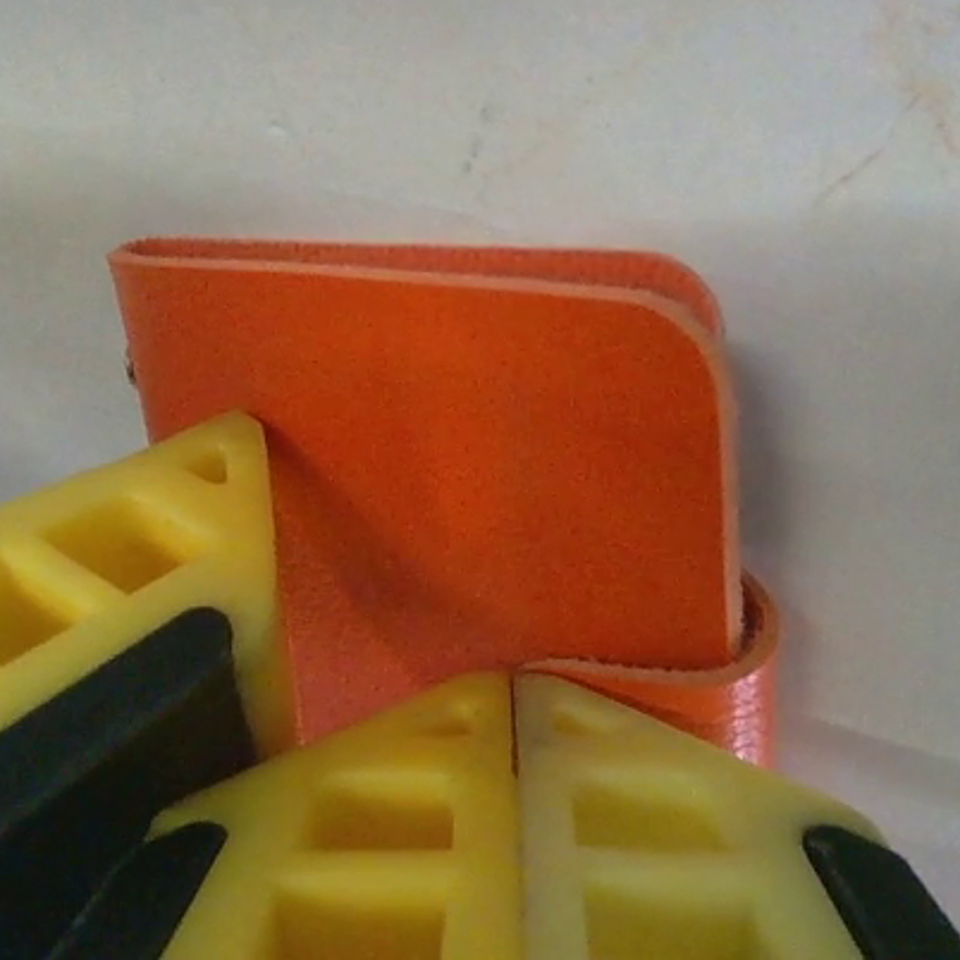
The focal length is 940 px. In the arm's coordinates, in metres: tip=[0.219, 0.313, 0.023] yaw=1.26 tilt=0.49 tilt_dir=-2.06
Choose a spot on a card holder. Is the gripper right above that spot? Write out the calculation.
Card holder: at (462, 447)
Spot straight below the gripper: (574, 645)
Error right in the image ≈ -0.008 m
Error up in the image ≈ 0.028 m
Image right, in the arm's axes = (cos(yaw), sin(yaw)) = (cos(1.26), sin(1.26)) = (0.306, 0.952)
Image up, in the arm's axes = (-sin(yaw), cos(yaw)) = (-0.952, 0.306)
Move = error right × image right + error up × image up = -0.008 × (0.306, 0.952) + 0.028 × (-0.952, 0.306) = (-0.029, 0.001) m
New position = tip + move = (0.219, 0.313) + (-0.029, 0.001) = (0.190, 0.314) m
Length of the move = √((-0.029)² + 0.001²) = 0.029 m
Lined up (within 0.02 m)? 0.029 ≥ 0.02, so no
